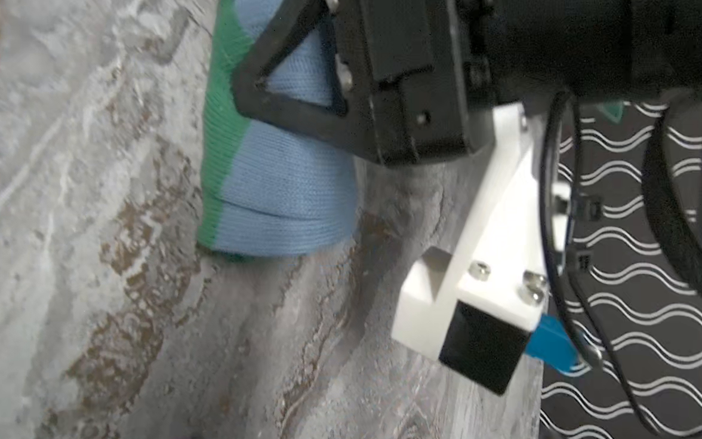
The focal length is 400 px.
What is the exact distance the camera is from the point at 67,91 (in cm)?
14.0

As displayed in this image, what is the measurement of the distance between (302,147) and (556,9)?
0.093 metres

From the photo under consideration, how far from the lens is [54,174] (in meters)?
0.138

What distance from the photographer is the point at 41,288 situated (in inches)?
5.37

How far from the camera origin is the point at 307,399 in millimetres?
218

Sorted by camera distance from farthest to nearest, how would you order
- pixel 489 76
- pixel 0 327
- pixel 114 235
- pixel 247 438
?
1. pixel 247 438
2. pixel 114 235
3. pixel 0 327
4. pixel 489 76

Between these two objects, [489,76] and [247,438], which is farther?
[247,438]

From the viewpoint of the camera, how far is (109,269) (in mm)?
150

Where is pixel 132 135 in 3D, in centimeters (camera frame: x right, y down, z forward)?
(-8.0, -2.9, 15.4)

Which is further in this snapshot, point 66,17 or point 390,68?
point 66,17

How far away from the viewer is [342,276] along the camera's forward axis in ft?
0.769

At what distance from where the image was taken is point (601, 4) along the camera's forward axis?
0.283ft

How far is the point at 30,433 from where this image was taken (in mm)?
135

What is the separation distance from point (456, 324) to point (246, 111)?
106mm

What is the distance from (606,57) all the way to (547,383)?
0.565 m

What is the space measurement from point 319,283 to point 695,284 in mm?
162

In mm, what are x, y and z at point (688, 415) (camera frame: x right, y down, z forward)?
(398, 216, 445)

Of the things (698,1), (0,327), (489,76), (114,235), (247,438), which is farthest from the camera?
(247,438)

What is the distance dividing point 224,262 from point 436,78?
0.423ft

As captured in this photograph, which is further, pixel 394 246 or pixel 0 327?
pixel 394 246

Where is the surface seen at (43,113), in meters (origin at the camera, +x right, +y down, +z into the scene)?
(-0.098, -0.031, 0.136)

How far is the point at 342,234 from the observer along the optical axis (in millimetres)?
171

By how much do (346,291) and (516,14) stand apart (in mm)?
172
